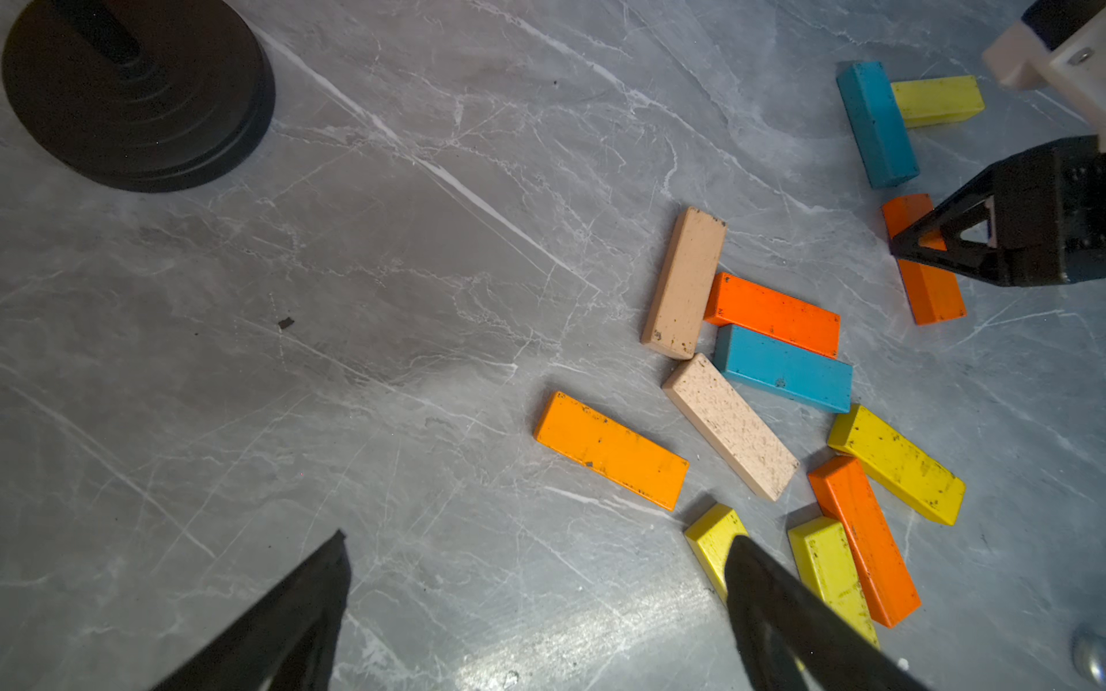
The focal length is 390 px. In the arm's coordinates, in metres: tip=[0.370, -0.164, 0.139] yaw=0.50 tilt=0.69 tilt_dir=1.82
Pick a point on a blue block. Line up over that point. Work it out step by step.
Blue block: pixel (758, 361)
Where the gripper would land: (497, 483)
Gap right in the image ≈ 0.157 m
Gap up in the image ≈ 0.064 m
Image right, in the arm's axes = (cos(yaw), sin(yaw)) = (cos(0.50), sin(0.50)) = (0.878, 0.479)
Image up, in the arm's axes = (-sin(yaw), cos(yaw)) = (-0.479, 0.878)
Move = gap right × image right + gap up × image up = 0.157 × (0.878, 0.479) + 0.064 × (-0.479, 0.878) = (0.107, 0.131) m
Target = tip + move = (0.370, -0.164) + (0.107, 0.131) = (0.477, -0.033) m
Length of the move = √(0.107² + 0.131²) = 0.169 m
Lined up to begin with (within 0.02 m)? 0.169 ≥ 0.02, so no
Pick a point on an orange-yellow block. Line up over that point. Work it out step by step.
Orange-yellow block: pixel (574, 430)
Where the gripper would land: (497, 483)
Gap right in the image ≈ 0.039 m
Gap up in the image ≈ 0.026 m
Image right, in the arm's axes = (cos(yaw), sin(yaw)) = (cos(0.50), sin(0.50)) = (0.878, 0.479)
Image up, in the arm's axes = (-sin(yaw), cos(yaw)) = (-0.479, 0.878)
Move = gap right × image right + gap up × image up = 0.039 × (0.878, 0.479) + 0.026 × (-0.479, 0.878) = (0.022, 0.042) m
Target = tip + move = (0.370, -0.164) + (0.022, 0.042) = (0.392, -0.122) m
Length of the move = √(0.022² + 0.042²) = 0.047 m
Lined up to begin with (within 0.02 m)? 0.047 ≥ 0.02, so no
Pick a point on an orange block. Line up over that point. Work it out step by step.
Orange block: pixel (843, 490)
Where the gripper would land: (497, 483)
Gap right in the image ≈ 0.209 m
Gap up in the image ≈ -0.009 m
Image right, in the arm's axes = (cos(yaw), sin(yaw)) = (cos(0.50), sin(0.50)) = (0.878, 0.479)
Image up, in the arm's axes = (-sin(yaw), cos(yaw)) = (-0.479, 0.878)
Move = gap right × image right + gap up × image up = 0.209 × (0.878, 0.479) + (-0.009) × (-0.479, 0.878) = (0.188, 0.092) m
Target = tip + move = (0.370, -0.164) + (0.188, 0.092) = (0.558, -0.072) m
Length of the move = √(0.188² + 0.092²) = 0.209 m
Lined up to begin with (within 0.02 m)? 0.209 ≥ 0.02, so no
